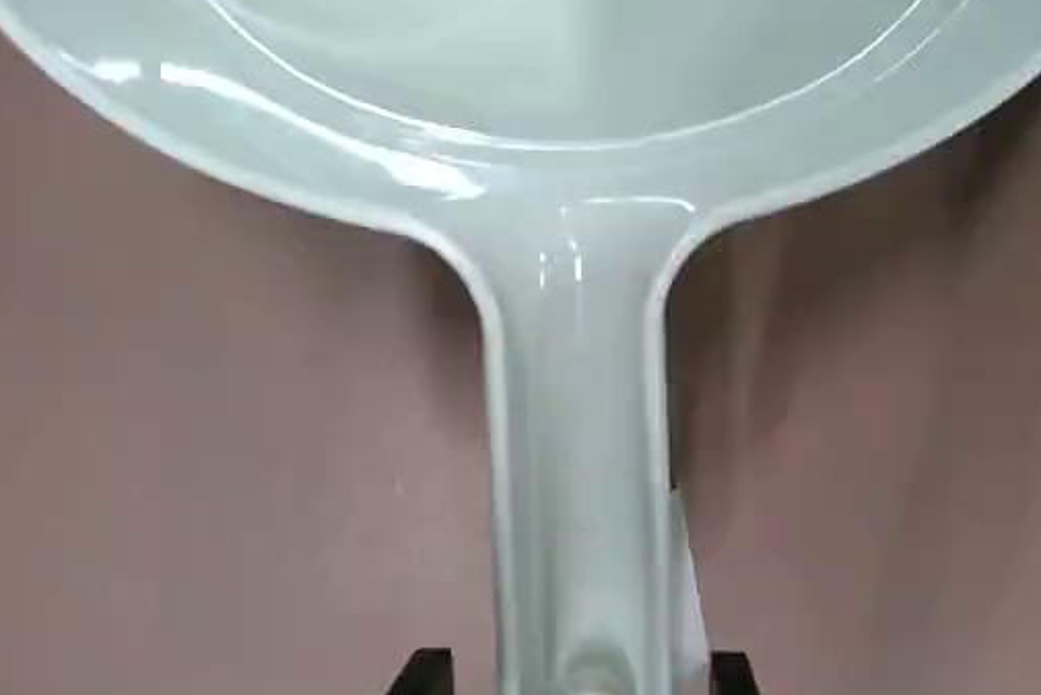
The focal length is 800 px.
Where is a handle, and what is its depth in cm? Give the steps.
Position in the image: (578, 283)
Opposite edges: (497, 555), (666, 555)
Span in the image = 666 - 497 = 169 px
Real span ≈ 2.8 cm
Depth = focal length × real span / span in the image = 800 × 2.8 / 169 = 13.3 cm
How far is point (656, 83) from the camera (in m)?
0.16
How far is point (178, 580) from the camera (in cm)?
21.7
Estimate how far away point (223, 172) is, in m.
0.11
